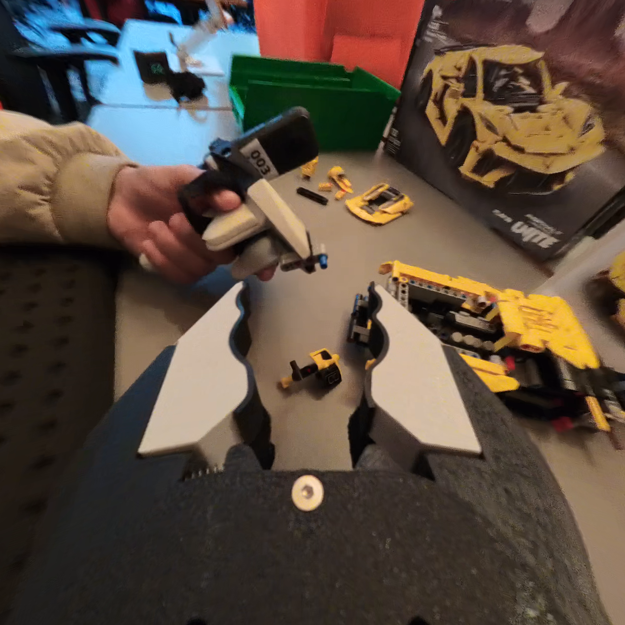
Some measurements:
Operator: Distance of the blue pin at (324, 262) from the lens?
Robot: 157 mm.
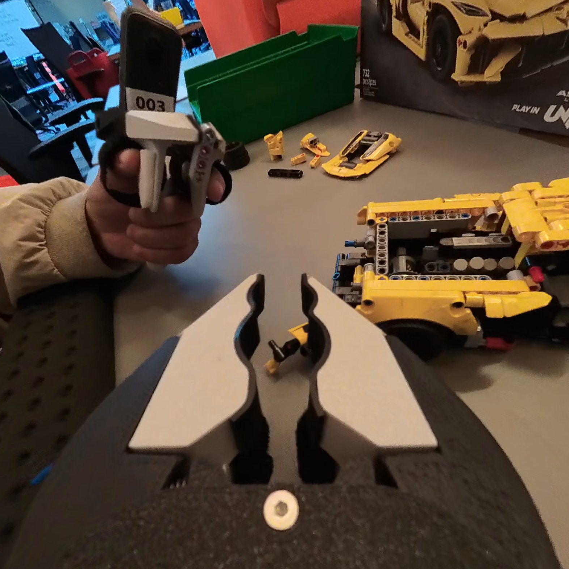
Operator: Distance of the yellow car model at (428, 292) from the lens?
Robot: 166 mm.
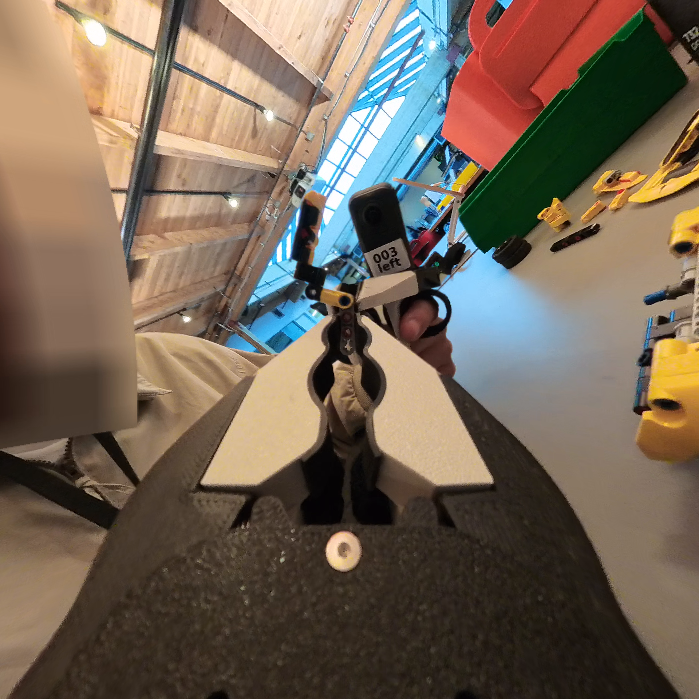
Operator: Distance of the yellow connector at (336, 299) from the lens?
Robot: 143 mm.
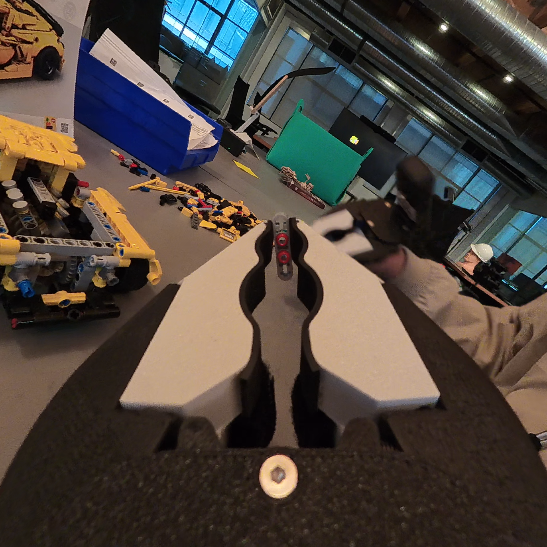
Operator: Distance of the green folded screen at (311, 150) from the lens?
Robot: 1416 mm.
